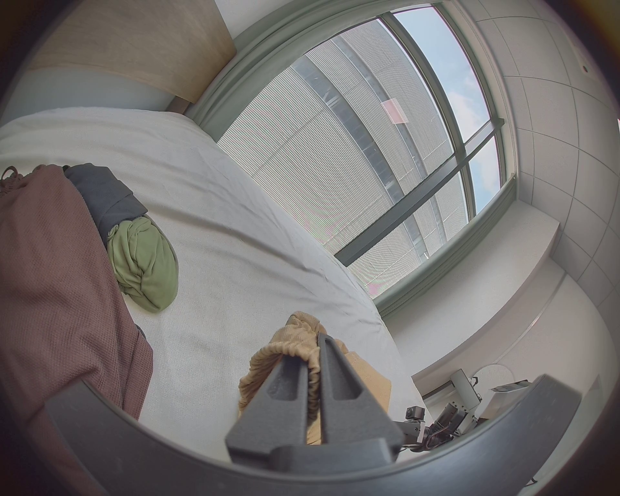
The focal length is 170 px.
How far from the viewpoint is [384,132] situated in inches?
41.15

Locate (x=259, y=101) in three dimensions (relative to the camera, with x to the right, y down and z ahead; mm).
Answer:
(-309, -910, 806)

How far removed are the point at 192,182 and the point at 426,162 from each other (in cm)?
172.1

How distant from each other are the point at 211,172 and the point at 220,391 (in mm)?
652

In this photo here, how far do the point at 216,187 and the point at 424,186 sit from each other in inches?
63.14

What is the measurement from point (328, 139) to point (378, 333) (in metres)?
1.29

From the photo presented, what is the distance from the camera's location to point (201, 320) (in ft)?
0.68

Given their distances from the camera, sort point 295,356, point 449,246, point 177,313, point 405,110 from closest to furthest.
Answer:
point 295,356 < point 177,313 < point 405,110 < point 449,246

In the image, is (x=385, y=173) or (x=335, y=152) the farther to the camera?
(x=385, y=173)

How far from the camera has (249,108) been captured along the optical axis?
816 mm

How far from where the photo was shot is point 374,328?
897 millimetres

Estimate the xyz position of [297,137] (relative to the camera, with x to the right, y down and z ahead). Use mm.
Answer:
(-75, -729, 981)

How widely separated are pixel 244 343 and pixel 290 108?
1218 mm

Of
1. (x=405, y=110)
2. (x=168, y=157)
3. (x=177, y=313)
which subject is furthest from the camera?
(x=405, y=110)

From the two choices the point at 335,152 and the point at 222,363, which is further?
the point at 335,152

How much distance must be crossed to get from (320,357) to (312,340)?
0.040 ft

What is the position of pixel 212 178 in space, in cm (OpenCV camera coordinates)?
(-34.3, -24.9, 51.8)

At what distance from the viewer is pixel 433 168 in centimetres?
126.3

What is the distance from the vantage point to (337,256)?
1.53 meters

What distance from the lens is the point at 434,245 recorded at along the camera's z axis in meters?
1.61

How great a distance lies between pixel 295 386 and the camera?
0.05m

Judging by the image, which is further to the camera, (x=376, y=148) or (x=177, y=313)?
(x=376, y=148)

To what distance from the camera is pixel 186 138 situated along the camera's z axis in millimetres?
522
